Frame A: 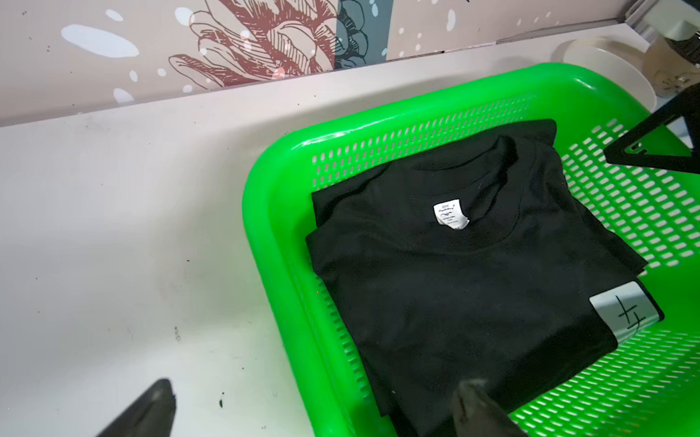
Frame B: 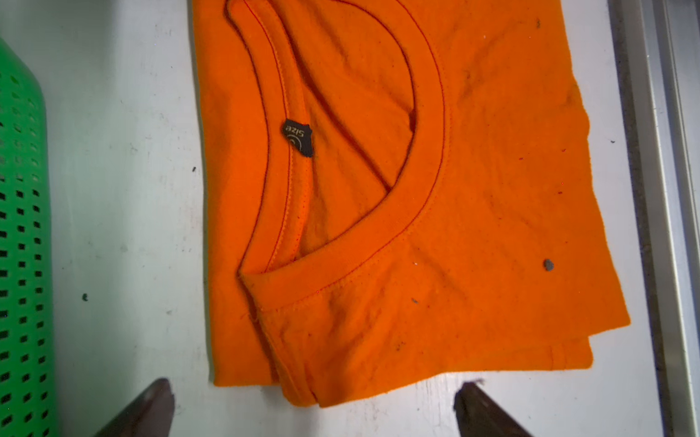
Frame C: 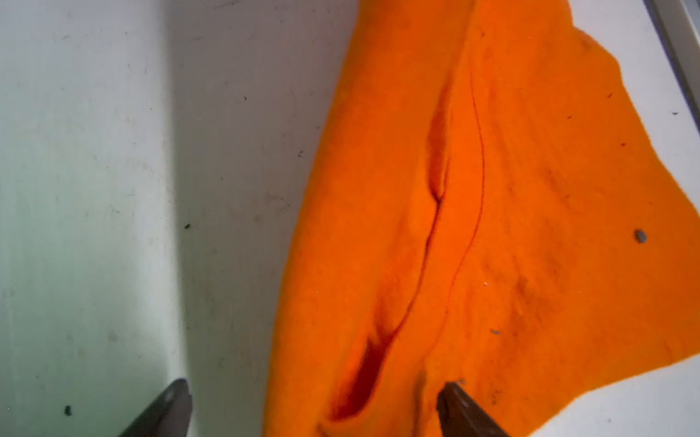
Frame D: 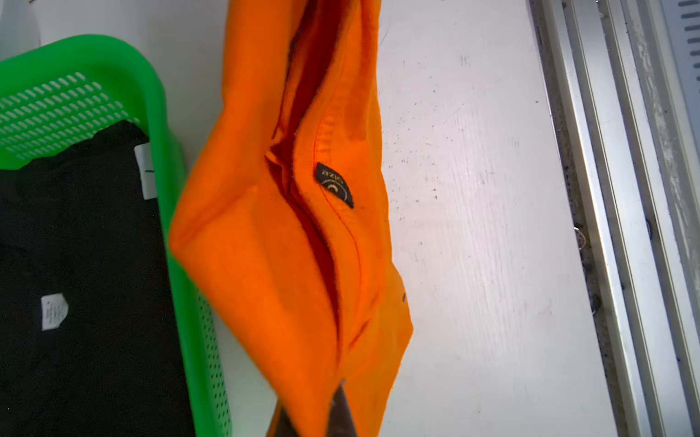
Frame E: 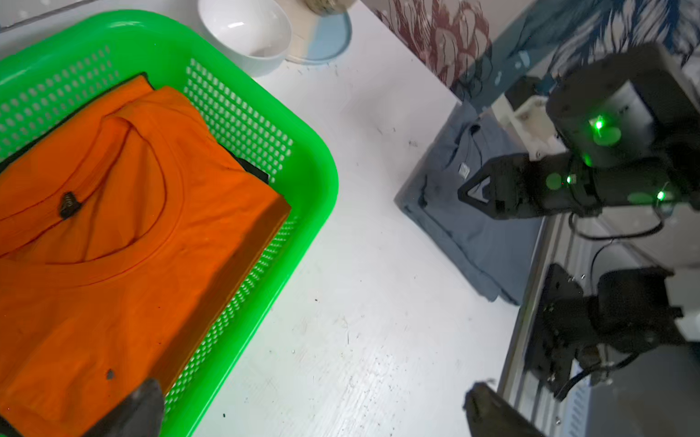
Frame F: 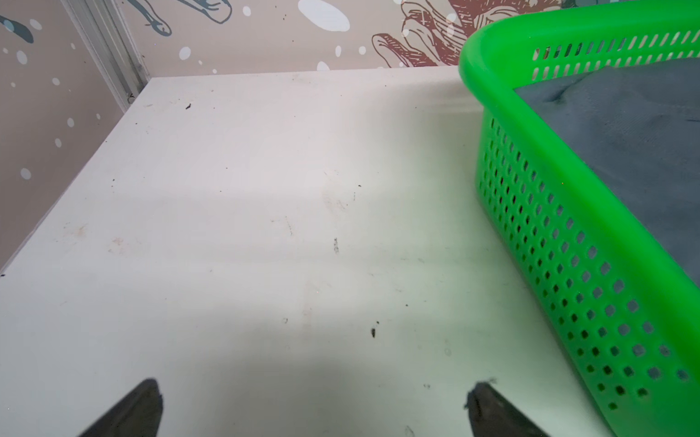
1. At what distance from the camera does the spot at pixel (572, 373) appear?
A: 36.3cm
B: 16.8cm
B
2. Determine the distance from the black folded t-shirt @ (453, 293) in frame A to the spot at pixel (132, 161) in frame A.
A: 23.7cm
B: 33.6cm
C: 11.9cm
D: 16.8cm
B
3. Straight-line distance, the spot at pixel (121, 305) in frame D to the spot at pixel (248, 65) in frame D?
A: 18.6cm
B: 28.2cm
B
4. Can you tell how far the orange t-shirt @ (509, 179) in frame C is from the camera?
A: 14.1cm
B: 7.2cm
A
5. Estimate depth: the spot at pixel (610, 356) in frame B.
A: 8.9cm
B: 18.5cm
B
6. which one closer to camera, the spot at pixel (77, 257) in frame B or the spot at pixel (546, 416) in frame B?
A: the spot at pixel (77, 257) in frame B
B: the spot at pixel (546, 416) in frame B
A
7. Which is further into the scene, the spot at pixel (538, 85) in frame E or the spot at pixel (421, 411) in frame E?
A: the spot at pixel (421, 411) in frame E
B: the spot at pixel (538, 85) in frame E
B
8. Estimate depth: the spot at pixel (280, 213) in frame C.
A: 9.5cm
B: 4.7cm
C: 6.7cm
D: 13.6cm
D
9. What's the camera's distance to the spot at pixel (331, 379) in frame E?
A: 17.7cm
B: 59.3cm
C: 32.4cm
C
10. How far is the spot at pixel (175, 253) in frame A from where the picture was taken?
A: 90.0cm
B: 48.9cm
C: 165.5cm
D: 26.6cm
D
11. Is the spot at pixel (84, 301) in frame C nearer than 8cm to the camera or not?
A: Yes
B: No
B
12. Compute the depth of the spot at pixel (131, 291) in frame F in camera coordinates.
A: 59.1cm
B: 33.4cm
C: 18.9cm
C
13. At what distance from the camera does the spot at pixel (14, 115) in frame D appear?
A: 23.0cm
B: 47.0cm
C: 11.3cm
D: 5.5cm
A
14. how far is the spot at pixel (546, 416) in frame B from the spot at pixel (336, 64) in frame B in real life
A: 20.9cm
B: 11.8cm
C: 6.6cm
A
